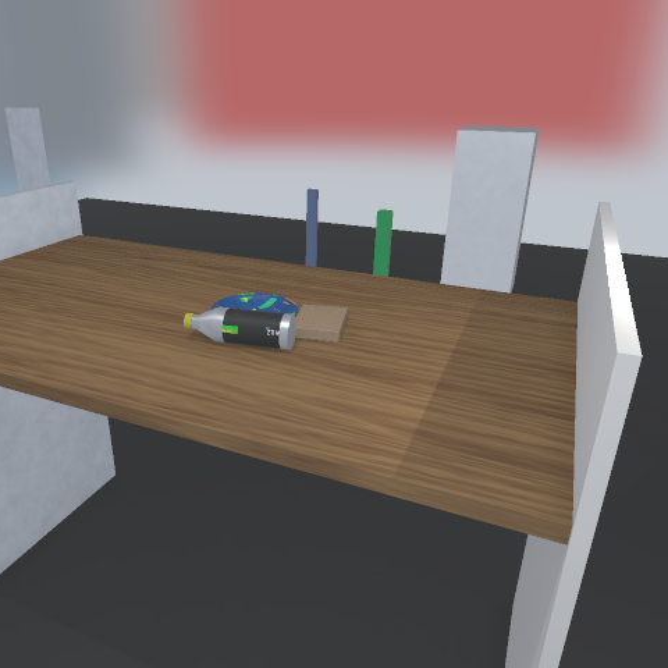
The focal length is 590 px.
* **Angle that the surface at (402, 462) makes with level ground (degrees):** 0
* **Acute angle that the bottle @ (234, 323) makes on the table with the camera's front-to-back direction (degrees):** 80
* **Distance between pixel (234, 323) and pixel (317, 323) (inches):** 6
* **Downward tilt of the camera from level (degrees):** 24
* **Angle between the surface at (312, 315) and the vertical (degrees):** 90
